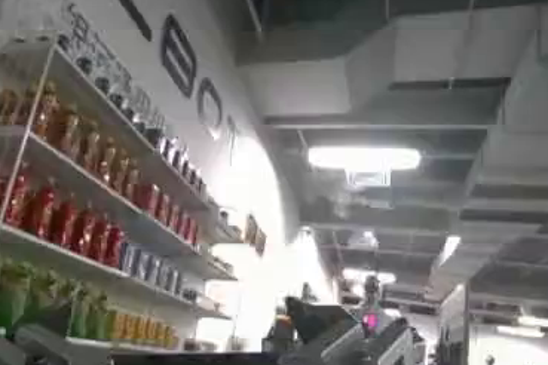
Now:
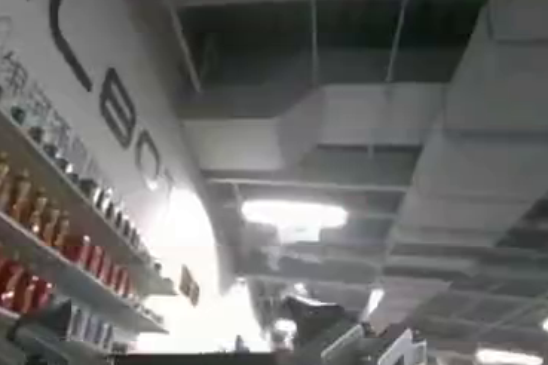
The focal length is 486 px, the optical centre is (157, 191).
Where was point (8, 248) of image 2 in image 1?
[82, 198]
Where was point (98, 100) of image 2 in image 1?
[159, 48]
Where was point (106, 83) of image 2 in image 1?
[165, 31]
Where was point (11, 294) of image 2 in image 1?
[87, 242]
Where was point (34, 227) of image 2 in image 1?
[106, 177]
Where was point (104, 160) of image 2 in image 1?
[167, 110]
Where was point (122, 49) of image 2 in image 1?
out of view
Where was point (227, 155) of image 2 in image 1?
[291, 100]
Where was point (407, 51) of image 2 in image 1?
out of view
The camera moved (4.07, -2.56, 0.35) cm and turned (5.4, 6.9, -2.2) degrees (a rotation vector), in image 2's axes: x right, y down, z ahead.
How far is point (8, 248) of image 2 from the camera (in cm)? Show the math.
Match in image 1: (82, 198)
Lens distortion: small
Corrected for the turn = (82, 198) rotated by (-5.4, -6.9, 2.2) degrees = (19, 241)
Shift in x = 19 - 8 = 11 px
Pixels from centre = 19 - 157 = -138 px
Depth = (focal length * move right - pixels from centre * move ahead) / shift = (486 * 4.07 - (-138) * 0.35) / 11 = (1978.02 - (-48.3)) / 11 = 2026.32 / 11 = 184.2 cm
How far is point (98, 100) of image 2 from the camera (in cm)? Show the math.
Match in image 1: (159, 48)
Lens distortion: small
Corrected for the turn = (159, 48) rotated by (-5.4, -6.9, 2.2) degrees = (105, 95)
Shift in x = 105 - 98 = 7 px, too small to triangulate
Depth by eye ≈ 286.4 cm
